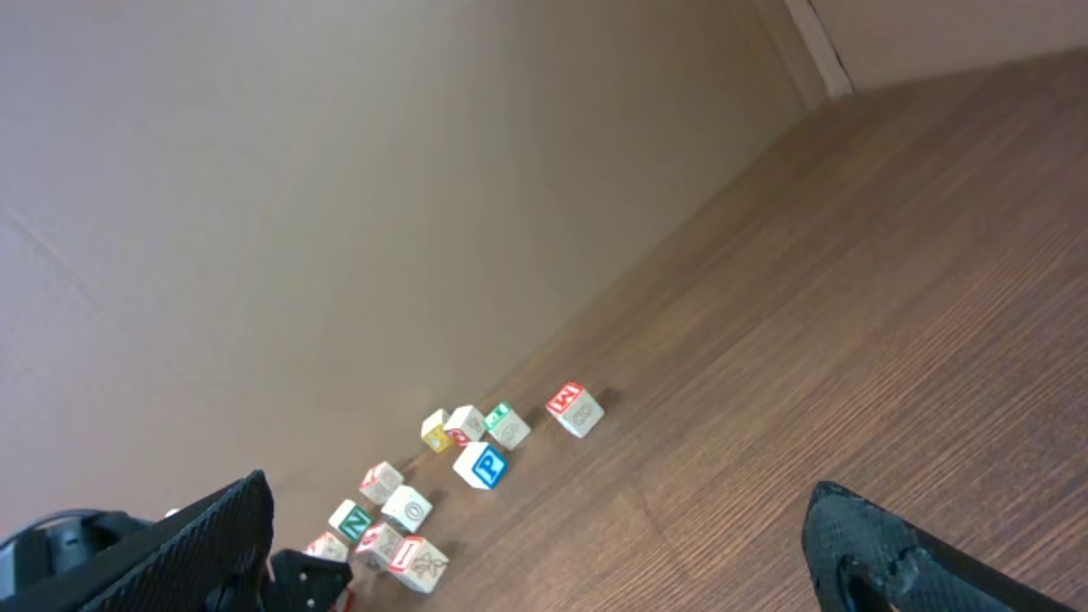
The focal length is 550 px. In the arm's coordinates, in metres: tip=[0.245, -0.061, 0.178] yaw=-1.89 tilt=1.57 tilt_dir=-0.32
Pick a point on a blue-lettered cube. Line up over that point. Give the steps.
Blue-lettered cube: pixel (481, 461)
Spot straight below the gripper: below the image
Gap right in the image ≈ -0.198 m
Gap up in the image ≈ 0.316 m
Image right, in the arm's axes = (cos(yaw), sin(yaw)) = (cos(-1.89), sin(-1.89)) = (-0.314, -0.949)
Image up, in the arm's axes = (-sin(yaw), cos(yaw)) = (0.949, -0.314)
Move = gap right × image right + gap up × image up = -0.198 × (-0.314, -0.949) + 0.316 × (0.949, -0.314) = (0.362, 0.089) m
New position = tip + move = (0.245, -0.061) + (0.362, 0.089) = (0.607, 0.028) m
Distance to move = √(0.362² + 0.089²) = 0.373 m
Already lined up (within 0.02 m)? 0.373 ≥ 0.02, so no
